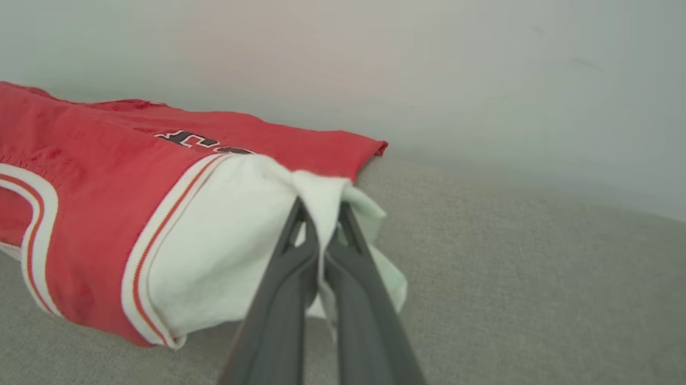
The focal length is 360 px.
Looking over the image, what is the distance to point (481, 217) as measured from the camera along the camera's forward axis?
312mm

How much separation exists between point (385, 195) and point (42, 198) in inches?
9.71

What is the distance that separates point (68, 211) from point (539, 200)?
0.36m

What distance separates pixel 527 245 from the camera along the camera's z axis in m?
0.29

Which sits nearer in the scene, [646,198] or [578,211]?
[578,211]

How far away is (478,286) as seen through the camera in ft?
0.85

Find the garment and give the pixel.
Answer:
(91,161)

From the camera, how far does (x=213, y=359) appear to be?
211 millimetres

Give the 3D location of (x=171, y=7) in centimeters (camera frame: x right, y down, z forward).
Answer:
(-24.2, -26.1, 47.4)

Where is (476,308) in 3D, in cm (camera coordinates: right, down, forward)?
(8.8, 7.7, 24.7)

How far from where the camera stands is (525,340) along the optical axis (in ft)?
0.77

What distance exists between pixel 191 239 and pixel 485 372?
0.18m

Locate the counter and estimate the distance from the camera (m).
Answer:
(584,322), 0.244 m

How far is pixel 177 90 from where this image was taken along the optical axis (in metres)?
0.57

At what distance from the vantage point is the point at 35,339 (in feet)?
0.70

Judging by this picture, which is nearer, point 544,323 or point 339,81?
point 544,323

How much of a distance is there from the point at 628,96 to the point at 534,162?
0.12 metres

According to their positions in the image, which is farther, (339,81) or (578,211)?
(339,81)

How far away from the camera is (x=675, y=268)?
0.937 ft
